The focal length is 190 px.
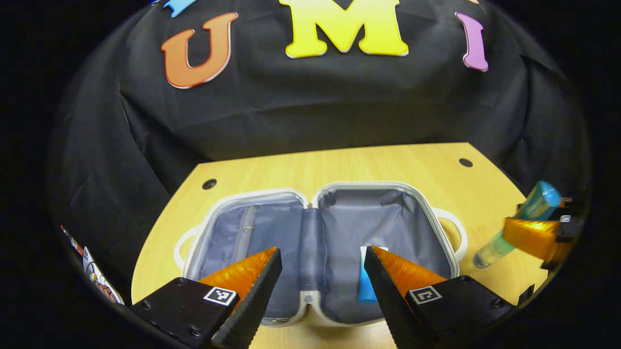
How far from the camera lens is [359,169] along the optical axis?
492 millimetres

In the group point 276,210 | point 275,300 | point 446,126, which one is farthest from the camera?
point 446,126

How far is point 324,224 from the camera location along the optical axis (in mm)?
323

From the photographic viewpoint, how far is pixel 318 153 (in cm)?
57.8

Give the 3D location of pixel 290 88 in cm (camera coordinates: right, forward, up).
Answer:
(-5.9, 43.7, 26.4)

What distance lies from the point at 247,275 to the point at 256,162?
0.520m

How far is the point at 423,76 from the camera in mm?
379

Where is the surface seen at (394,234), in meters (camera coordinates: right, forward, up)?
(0.154, 0.294, -0.129)

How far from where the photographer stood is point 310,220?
0.936 feet

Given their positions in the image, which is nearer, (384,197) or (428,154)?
(384,197)

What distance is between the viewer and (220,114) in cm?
48.4

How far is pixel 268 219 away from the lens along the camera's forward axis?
1.063ft

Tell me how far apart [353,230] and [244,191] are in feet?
1.018

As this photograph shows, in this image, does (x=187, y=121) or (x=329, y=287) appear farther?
(x=187, y=121)

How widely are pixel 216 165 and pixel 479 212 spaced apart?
0.831 metres

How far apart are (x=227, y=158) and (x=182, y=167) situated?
23.9cm

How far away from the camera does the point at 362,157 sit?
1.761ft

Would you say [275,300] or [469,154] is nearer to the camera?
[275,300]

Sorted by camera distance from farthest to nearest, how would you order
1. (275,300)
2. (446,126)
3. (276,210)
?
(446,126)
(276,210)
(275,300)

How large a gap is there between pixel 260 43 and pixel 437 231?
2.050 feet

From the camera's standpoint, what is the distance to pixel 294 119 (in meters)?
0.499

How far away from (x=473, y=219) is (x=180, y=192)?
33.51 inches

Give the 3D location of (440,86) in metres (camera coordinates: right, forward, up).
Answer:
(0.395, 0.389, 0.315)
